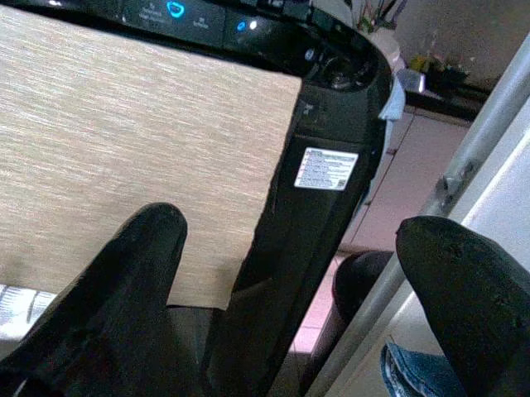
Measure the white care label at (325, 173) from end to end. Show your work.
Real size ≈ 4.5 cm
Edge pixels: (324, 189), (329, 149)
Size in the image = √((329 - 324)² + (189 - 149)²) = 40 px
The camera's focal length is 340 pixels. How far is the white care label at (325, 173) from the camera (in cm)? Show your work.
Depth = focal length × real size / size in the image = 340 × 4.5 / 40 = 38.2 cm
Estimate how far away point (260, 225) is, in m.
0.371
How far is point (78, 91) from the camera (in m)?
0.271
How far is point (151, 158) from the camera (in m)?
0.307
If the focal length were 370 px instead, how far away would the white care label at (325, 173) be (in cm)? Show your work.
Depth = focal length × real size / size in the image = 370 × 4.5 / 40 = 41.6 cm
